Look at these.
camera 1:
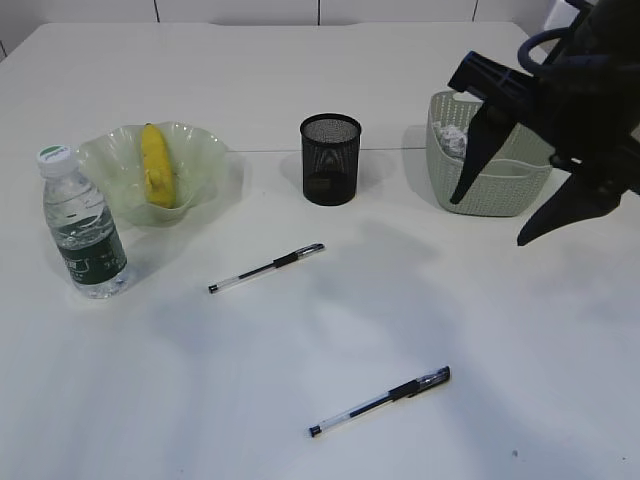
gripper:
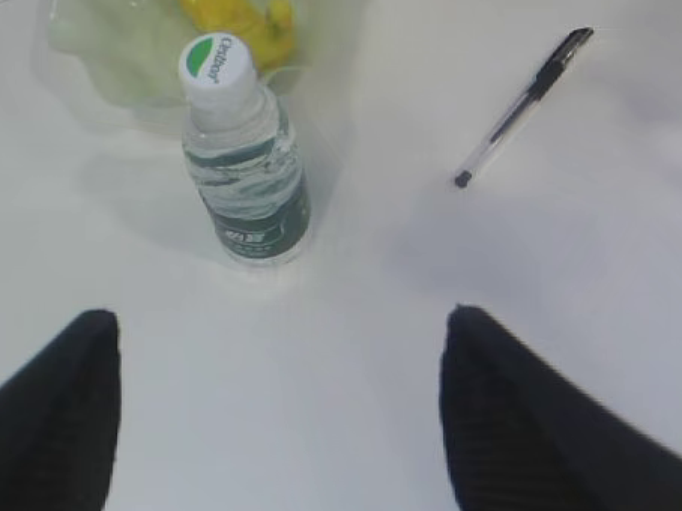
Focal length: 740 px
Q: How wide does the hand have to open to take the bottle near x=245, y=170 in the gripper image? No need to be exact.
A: 2 inches
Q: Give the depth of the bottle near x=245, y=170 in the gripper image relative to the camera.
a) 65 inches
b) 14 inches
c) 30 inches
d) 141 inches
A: b
